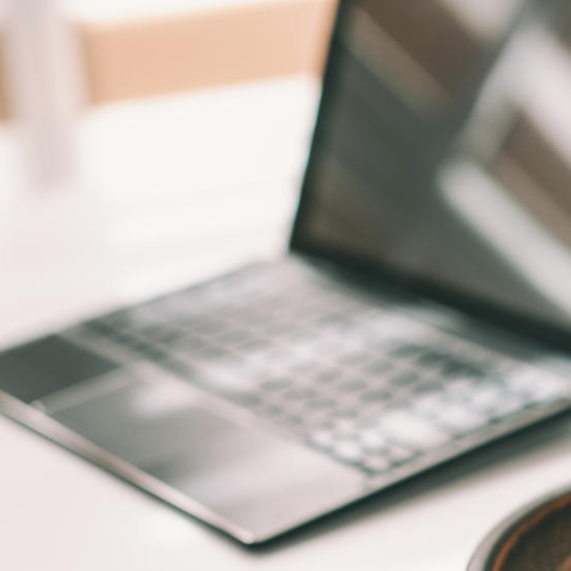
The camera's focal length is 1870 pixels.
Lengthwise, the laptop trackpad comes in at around 112 millimetres.
